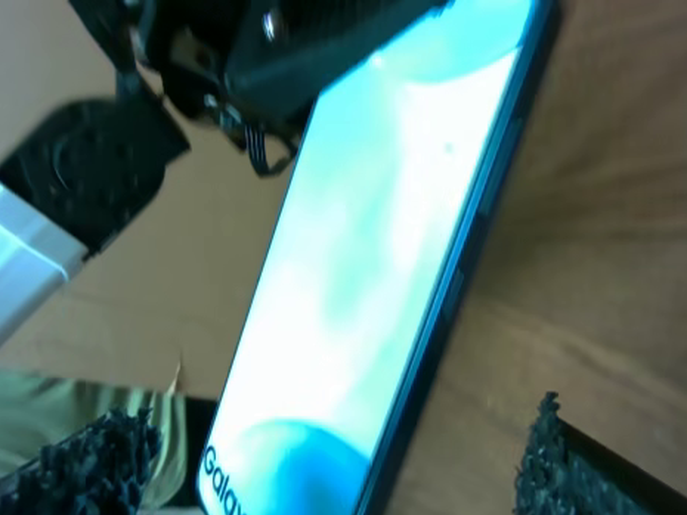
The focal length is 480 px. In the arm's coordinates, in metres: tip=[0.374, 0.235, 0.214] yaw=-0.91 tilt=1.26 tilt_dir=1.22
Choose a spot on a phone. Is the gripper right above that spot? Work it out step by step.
Phone: at (376, 266)
Spot straight below the gripper: (355, 441)
Gap right in the picture ≈ 0.011 m
Gap up in the picture ≈ 0.034 m
Picture right, in the arm's axes = (cos(yaw), sin(yaw)) = (cos(-0.91), sin(-0.91)) = (0.614, -0.790)
Picture up, in the arm's axes = (-sin(yaw), cos(yaw)) = (0.790, 0.614)
Move = gap right × picture right + gap up × picture up = 0.011 × (0.614, -0.790) + 0.034 × (0.790, 0.614) = (0.034, 0.012) m
New position = tip + move = (0.374, 0.235) + (0.034, 0.012) = (0.408, 0.247) m
Length of the move = √(0.034² + 0.012²) = 0.036 m
Lined up (within 0.02 m)? 0.036 ≥ 0.02, so no
